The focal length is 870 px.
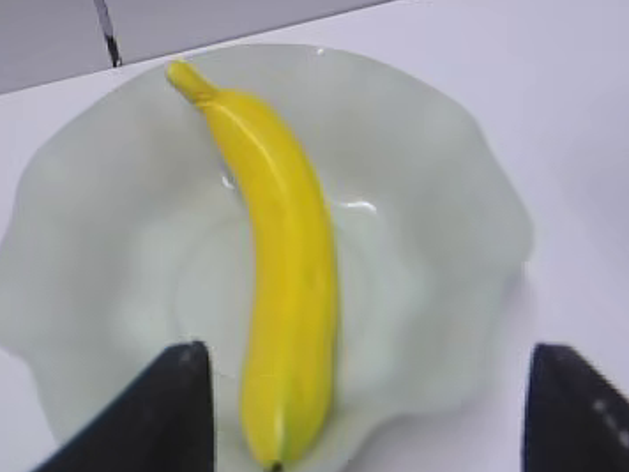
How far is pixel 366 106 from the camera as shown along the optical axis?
0.413 metres

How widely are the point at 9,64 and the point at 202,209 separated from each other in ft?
0.450

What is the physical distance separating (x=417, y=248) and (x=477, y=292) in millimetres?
52

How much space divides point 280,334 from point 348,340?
0.166 feet

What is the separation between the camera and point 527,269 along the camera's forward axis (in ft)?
1.330

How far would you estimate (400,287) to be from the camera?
0.397 meters

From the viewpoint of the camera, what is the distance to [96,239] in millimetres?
394

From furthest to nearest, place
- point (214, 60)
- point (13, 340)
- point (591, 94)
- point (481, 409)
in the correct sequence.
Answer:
point (591, 94), point (214, 60), point (481, 409), point (13, 340)

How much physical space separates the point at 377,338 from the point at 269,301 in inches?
2.22

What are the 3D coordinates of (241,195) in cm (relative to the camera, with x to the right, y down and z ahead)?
(-3.6, -2.0, 42.7)

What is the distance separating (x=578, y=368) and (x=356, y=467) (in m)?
0.260

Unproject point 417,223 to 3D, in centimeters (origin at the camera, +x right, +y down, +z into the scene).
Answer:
(4.8, -0.6, 39.9)

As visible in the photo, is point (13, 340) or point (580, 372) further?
point (13, 340)

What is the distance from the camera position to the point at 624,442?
9.1 centimetres

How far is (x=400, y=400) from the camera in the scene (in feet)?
1.092

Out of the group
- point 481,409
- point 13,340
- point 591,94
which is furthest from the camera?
point 591,94

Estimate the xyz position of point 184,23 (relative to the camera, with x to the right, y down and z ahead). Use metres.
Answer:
(-0.072, -0.118, 0.480)

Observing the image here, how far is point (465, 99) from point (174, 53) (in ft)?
0.549

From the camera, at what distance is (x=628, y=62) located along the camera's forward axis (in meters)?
0.477

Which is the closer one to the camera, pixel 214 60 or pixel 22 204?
pixel 22 204

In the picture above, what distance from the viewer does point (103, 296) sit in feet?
1.273

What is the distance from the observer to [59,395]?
33.2cm

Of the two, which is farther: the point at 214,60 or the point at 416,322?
the point at 214,60
